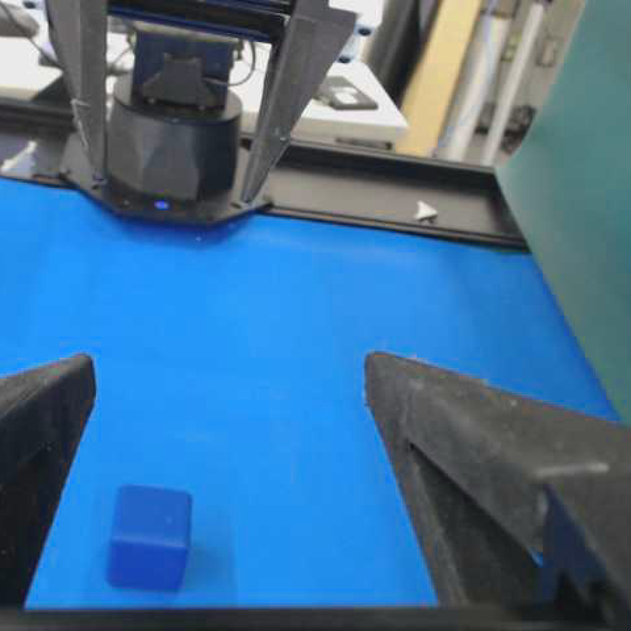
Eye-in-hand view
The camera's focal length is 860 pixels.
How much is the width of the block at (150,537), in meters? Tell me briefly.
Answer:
The block at (150,537) has a width of 0.038 m.
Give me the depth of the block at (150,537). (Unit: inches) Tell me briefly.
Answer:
The estimated depth of the block at (150,537) from the camera is 16.1 in.
